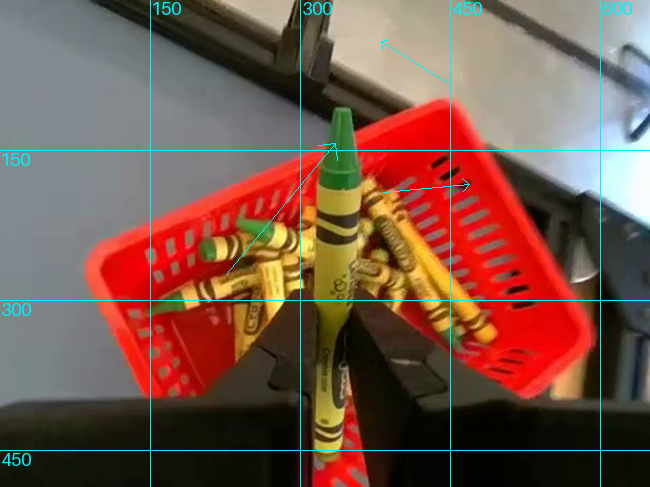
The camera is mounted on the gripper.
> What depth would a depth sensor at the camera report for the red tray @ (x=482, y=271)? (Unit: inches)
7.9
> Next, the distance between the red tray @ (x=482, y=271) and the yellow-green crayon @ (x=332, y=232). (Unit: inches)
5.3
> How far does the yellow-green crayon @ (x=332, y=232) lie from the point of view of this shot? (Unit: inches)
3.4
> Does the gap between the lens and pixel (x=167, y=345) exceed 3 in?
Yes.
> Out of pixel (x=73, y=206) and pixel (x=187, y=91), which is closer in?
pixel (x=73, y=206)
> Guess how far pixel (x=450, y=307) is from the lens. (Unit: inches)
8.0
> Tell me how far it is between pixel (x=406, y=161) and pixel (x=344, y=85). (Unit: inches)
2.1
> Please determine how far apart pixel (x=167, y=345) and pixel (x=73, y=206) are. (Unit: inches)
2.9
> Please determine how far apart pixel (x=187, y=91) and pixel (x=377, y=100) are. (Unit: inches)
3.7
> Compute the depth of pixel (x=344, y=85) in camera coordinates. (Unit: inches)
8.7
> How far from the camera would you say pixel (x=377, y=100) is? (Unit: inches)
8.7
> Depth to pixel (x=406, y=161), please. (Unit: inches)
7.9
